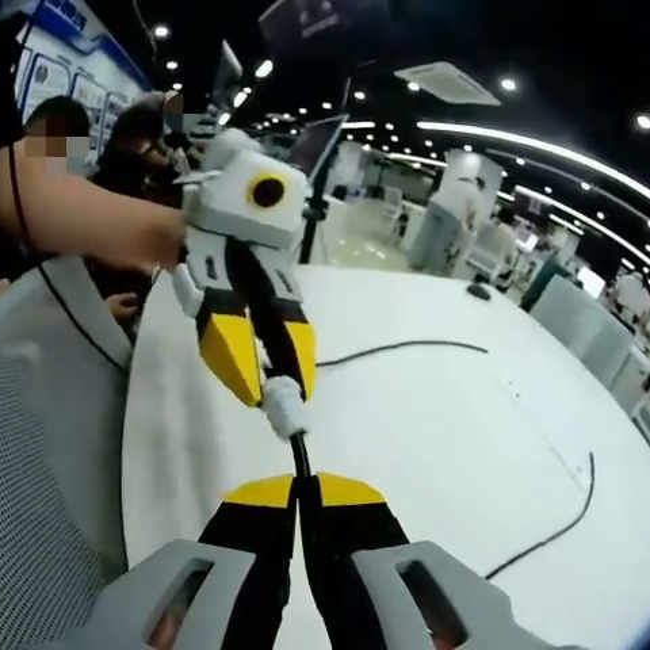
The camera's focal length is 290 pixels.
Quick check: the gland at pixel (283, 405) wider than 3cm? (yes/no)
no
What is the distance between the camera and the gland at pixel (283, 405)? Tell me briefly.
Seen from the camera, the gland at pixel (283, 405) lies at a depth of 12.9cm.
